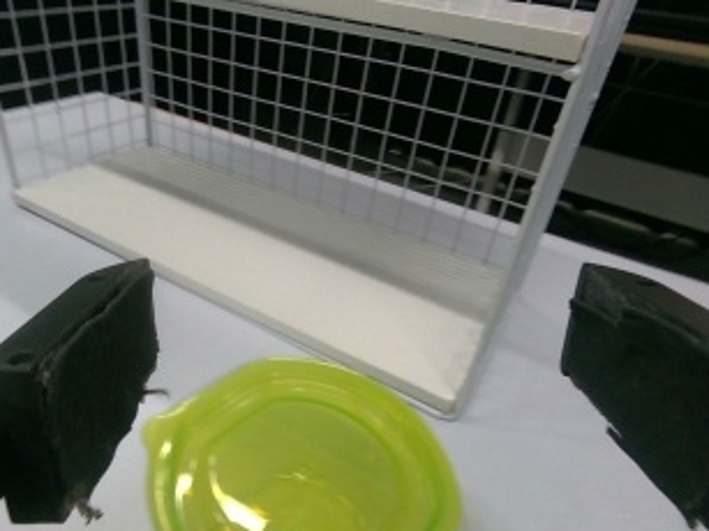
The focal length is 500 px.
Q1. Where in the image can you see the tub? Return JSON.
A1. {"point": [303, 462]}

